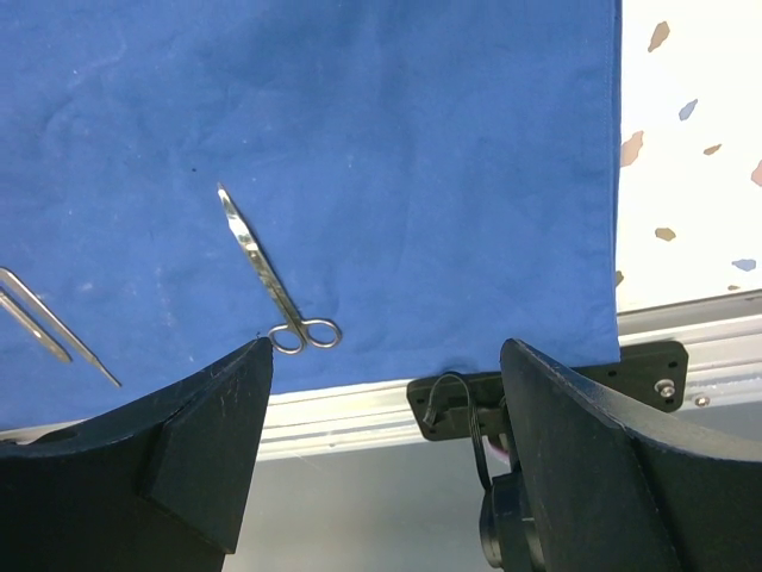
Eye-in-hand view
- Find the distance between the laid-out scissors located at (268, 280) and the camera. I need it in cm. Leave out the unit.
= 30.3
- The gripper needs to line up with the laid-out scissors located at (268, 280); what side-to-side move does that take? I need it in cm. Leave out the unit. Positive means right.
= -7.8
